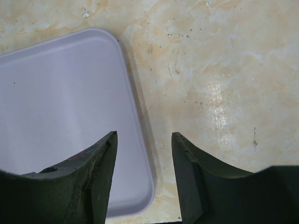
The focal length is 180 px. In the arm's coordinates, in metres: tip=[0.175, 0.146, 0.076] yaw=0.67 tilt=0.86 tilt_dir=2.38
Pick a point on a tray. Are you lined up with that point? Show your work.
Tray: at (56, 94)
Going straight down, the gripper lands at: (154, 129)
Offset right in the image ~ -0.121 m
Offset up in the image ~ 0.041 m
Image right, in the arm's axes = (cos(yaw), sin(yaw)) = (cos(0.67), sin(0.67)) = (0.784, 0.621)
Image up, in the arm's axes = (-sin(yaw), cos(yaw)) = (-0.621, 0.784)
Move = offset right * image right + offset up * image up = -0.121 * (0.784, 0.621) + 0.041 * (-0.621, 0.784) = (-0.120, -0.043) m
New position = tip + move = (0.175, 0.146) + (-0.120, -0.043) = (0.055, 0.103) m
Distance to move = sqrt((-0.120)**2 + (-0.043)**2) = 0.127 m
Lined up (within 0.02 m)? 0.127 >= 0.02, so no
